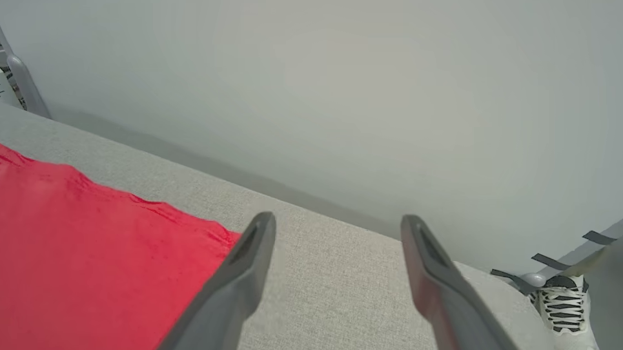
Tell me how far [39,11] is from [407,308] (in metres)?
0.71

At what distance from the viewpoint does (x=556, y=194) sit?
43.9cm

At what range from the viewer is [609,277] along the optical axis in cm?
100.5

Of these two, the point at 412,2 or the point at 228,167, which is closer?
the point at 412,2

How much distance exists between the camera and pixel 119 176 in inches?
15.26

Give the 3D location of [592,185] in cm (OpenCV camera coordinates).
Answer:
(39.0, 1.4, 41.4)

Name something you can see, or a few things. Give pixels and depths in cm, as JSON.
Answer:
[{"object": "sneaker", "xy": [566, 322], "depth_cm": 60.7}]

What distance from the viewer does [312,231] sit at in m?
0.39

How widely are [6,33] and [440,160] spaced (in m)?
0.79

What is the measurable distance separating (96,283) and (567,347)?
2.666 ft

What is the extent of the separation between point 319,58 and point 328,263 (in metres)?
0.25

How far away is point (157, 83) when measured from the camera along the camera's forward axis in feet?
1.77

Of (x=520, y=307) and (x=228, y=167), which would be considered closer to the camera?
(x=520, y=307)

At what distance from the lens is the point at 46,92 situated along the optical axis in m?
0.66

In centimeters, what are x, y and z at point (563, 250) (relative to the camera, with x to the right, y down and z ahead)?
(43.5, 13.0, 51.4)

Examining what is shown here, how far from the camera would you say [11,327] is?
24.6 centimetres

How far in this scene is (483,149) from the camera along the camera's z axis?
424 millimetres

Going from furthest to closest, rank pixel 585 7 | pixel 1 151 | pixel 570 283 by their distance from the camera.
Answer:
pixel 570 283 → pixel 1 151 → pixel 585 7
